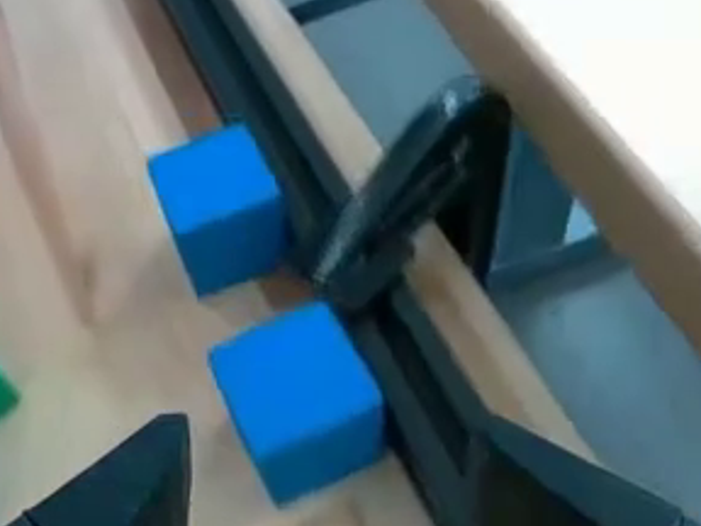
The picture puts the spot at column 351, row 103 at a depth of 267 mm.
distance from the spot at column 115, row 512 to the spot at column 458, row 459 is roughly 112 mm
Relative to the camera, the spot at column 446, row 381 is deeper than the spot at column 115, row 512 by 109 mm.
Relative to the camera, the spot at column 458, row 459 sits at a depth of 171 mm.
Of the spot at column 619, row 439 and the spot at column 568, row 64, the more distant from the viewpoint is the spot at column 568, row 64.
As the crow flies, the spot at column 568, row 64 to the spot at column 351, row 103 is 75 mm.
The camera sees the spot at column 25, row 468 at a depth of 193 mm.
